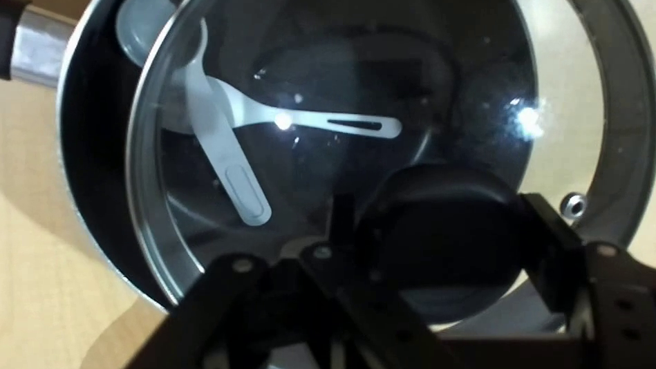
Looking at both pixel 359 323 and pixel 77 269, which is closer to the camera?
pixel 359 323

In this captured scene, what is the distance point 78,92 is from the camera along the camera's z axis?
0.20 meters

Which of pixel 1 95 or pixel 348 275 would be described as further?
pixel 1 95

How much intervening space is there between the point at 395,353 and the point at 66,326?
0.30 m

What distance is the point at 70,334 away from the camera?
325 mm

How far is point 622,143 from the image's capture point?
8.52 inches

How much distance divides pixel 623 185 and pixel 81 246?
0.29m

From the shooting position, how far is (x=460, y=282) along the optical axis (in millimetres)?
152

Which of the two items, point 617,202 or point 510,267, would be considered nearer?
point 510,267

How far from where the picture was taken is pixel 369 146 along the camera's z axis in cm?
32.2

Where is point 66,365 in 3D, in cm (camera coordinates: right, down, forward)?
(-16.7, 11.5, 33.2)

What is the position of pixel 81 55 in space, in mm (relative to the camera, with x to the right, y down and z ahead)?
(-94, -49, 197)

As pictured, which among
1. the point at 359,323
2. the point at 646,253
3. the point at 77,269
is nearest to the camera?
the point at 359,323

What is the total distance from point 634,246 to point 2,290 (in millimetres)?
465

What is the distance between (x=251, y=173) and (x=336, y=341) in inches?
8.41

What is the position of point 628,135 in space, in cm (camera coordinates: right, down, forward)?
(13.0, -2.1, 21.3)

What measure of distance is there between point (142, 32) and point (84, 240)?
5.06 inches

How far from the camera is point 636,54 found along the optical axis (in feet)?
0.66

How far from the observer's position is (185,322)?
0.10 meters

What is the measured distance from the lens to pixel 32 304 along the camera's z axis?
311 mm

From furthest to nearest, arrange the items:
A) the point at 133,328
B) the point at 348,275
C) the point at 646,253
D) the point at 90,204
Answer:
the point at 646,253 → the point at 133,328 → the point at 90,204 → the point at 348,275

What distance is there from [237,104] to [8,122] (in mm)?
117

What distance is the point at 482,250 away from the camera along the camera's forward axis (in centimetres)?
14.9
